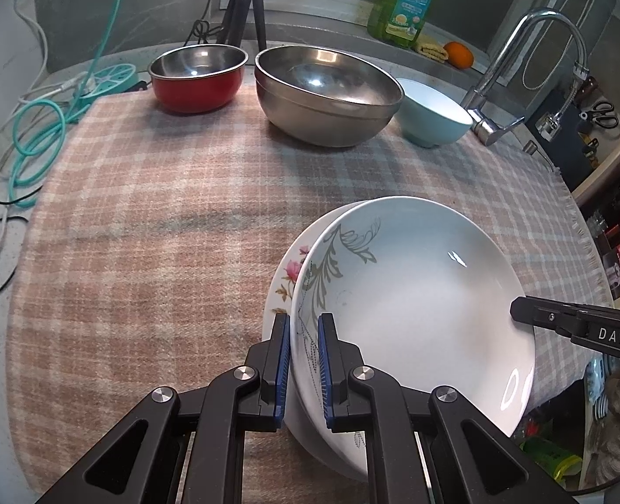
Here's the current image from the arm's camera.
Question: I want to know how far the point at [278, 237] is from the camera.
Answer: Around 20 centimeters.

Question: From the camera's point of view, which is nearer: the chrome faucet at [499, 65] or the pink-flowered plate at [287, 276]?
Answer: It's the pink-flowered plate.

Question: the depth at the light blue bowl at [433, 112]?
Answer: The light blue bowl at [433, 112] sits about 23 centimeters away.

